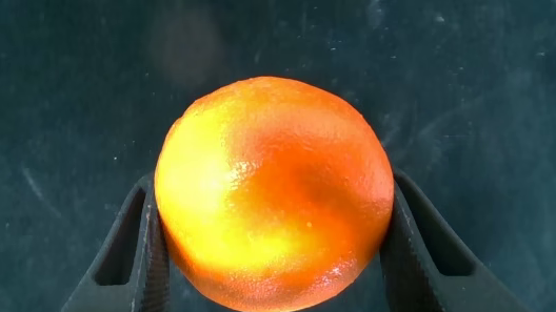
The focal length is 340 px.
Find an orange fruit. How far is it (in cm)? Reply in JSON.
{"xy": [275, 180], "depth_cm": 8.2}
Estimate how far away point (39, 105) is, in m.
0.132
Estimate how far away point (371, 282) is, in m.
0.200
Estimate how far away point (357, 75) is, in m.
0.171
